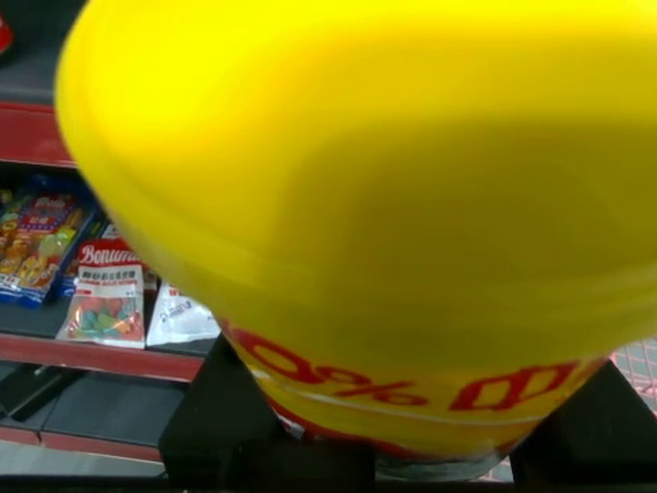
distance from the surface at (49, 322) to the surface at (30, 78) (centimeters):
46.5
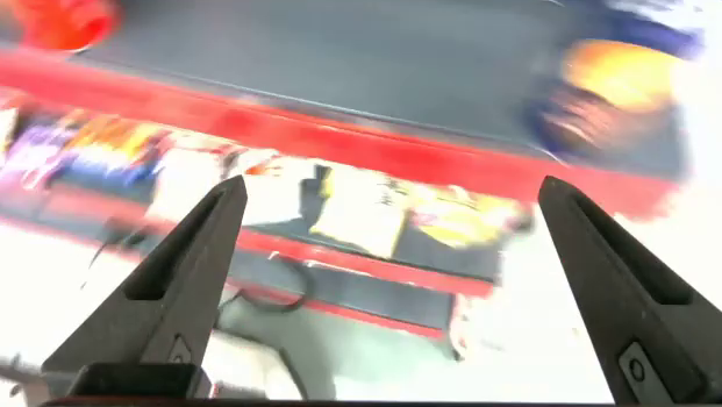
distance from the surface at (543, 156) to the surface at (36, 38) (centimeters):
41.0
